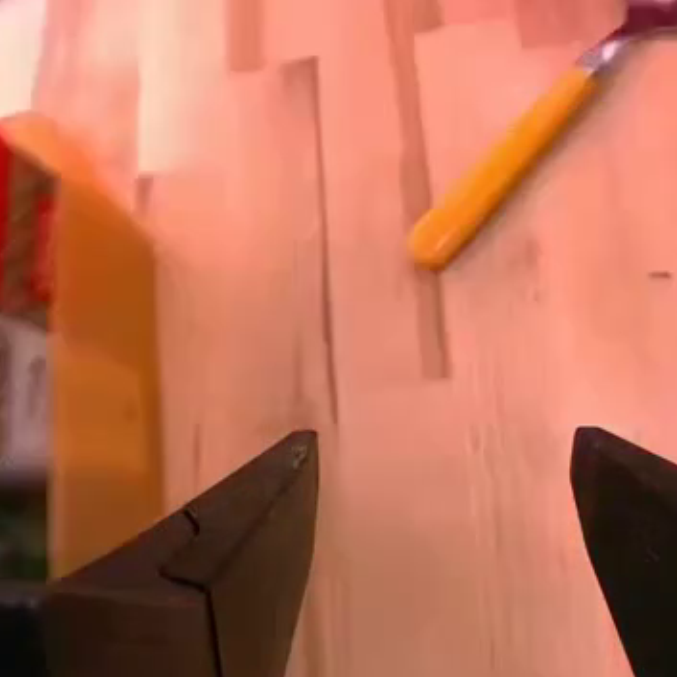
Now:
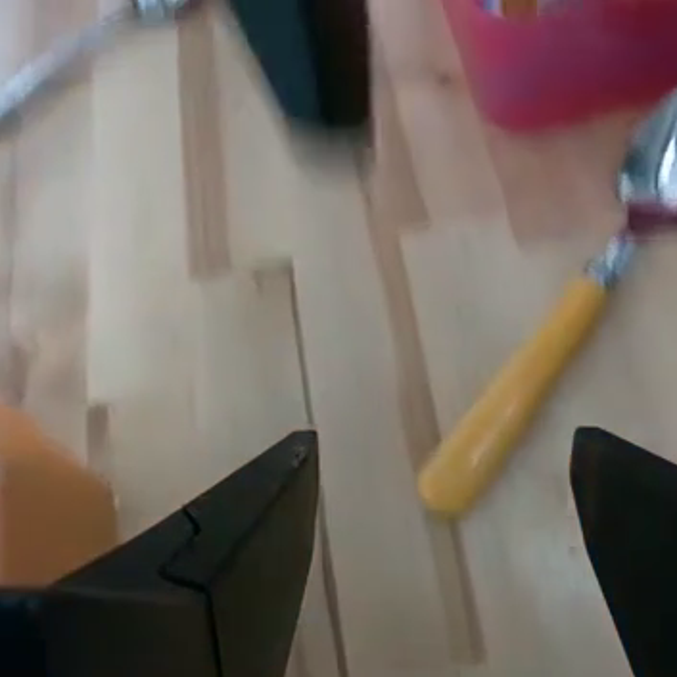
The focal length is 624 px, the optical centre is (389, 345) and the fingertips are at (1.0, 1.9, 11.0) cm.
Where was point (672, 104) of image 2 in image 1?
out of view
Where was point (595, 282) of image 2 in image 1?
[584, 71]
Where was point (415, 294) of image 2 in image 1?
[422, 87]
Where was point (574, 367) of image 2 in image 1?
[557, 145]
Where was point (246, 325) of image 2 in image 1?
[273, 111]
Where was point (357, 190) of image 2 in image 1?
out of view
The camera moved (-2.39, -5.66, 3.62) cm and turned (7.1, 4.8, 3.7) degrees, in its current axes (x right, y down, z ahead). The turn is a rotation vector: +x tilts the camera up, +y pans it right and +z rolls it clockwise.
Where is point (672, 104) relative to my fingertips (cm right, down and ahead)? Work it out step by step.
In image 1: out of view, so can't triangulate
Depth by eye ~ 22.5 cm
Right of the camera = (x - centre x) * depth / focal length = (672 - 389) * 22.5 / 624 = 10.2 cm
Down from the camera = (y - centre y) * depth / focal length = (104 - 345) * 22.5 / 624 = -8.7 cm
From the fingertips = (right, down, depth) - fingertips = (10.2, -8.7, 22.5) - (1.0, 1.9, 11.0) = (9.2, -10.6, 11.5) cm
If I closed now, would that point be between the fingertips? no
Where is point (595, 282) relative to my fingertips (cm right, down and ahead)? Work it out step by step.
In image 1: (584, 71)
Lens distortion: small
Without the rotation = (584, 71) rotated by (-7.1, -4.8, -3.7) degrees = (506, 154)
Parallax in y = 154 - 282 = -128 px
Pixels from centre = 154 - 345 = -191 px
Depth = (focal length * move down - pixels from centre * move ahead) / parallax = (624 * (-5.66) - (-191) * 3.62) / (-128) = (-3531.84 - (-691.42)) / (-128) = -2840.42 / (-128) = 22.2 cm
Right of the camera = (x - centre x) * depth / focal length = (595 - 389) * 22.2 / 624 = 7.3 cm
Down from the camera = (y - centre y) * depth / focal length = (282 - 345) * 22.2 / 624 = -2.2 cm
From the fingertips = (right, down, depth) - fingertips = (7.3, -2.2, 22.2) - (1.0, 1.9, 11.0) = (6.3, -4.1, 11.2) cm
If I closed now, would that point be between the fingertips? no
